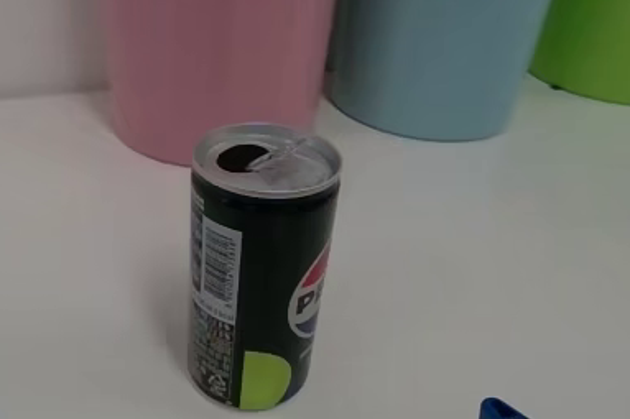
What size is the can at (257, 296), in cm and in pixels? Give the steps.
Physical size ≈ 11.4 cm
Endpoints: (250, 411), (269, 123)
Size in the image = √((269 - 250)² + (411 - 123)²) = 289 px
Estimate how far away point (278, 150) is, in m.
0.232
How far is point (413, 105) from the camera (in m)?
0.473
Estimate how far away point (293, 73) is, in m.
0.408
